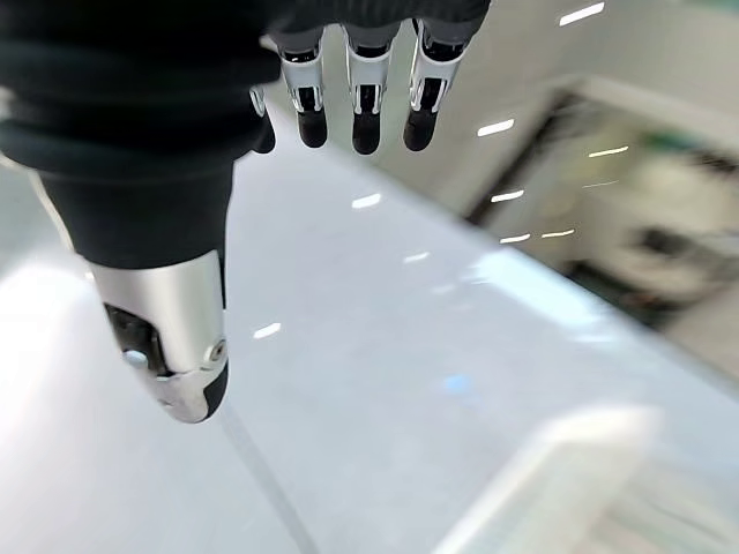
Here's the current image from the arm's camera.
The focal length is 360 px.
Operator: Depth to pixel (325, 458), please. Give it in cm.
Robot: 51.2 centimeters.
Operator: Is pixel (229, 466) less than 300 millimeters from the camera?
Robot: No.
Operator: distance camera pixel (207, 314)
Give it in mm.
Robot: 69 millimeters.
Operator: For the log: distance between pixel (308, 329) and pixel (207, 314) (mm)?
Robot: 532 millimeters.
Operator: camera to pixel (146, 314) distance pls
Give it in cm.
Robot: 6.1 centimeters.
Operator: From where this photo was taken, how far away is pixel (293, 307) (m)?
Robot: 0.617 meters.
